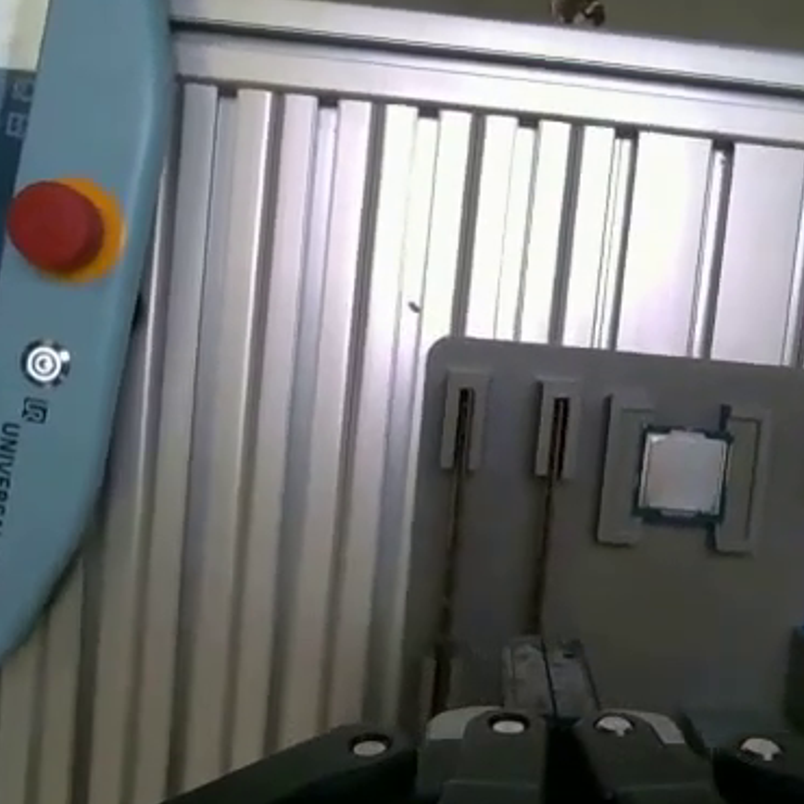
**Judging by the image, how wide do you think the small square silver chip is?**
1.3 inches

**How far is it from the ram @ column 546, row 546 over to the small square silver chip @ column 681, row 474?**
2.4 inches

